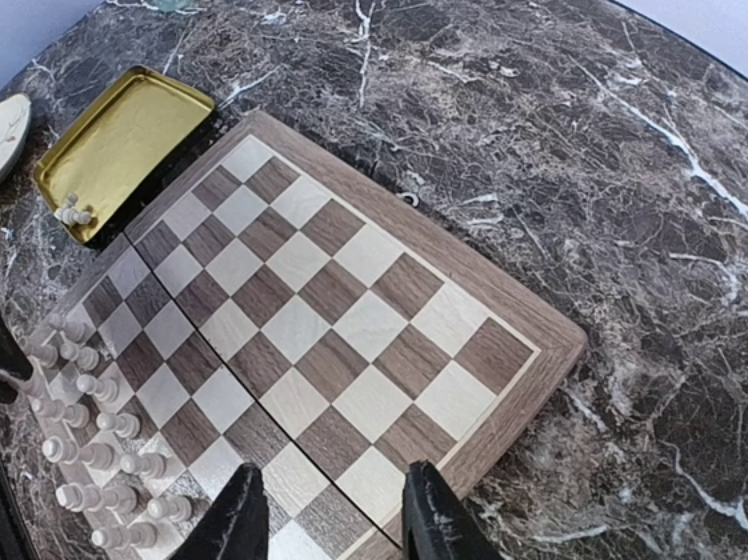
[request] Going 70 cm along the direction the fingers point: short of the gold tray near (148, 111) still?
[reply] No
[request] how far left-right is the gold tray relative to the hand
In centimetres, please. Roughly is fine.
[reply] 19 cm left
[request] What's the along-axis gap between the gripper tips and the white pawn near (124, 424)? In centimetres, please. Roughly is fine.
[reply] Around 11 cm
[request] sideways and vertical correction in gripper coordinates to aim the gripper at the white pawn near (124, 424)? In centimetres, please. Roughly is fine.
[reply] 12 cm left, then 11 cm down
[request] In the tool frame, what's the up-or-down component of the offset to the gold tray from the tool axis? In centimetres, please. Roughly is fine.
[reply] 3 cm up
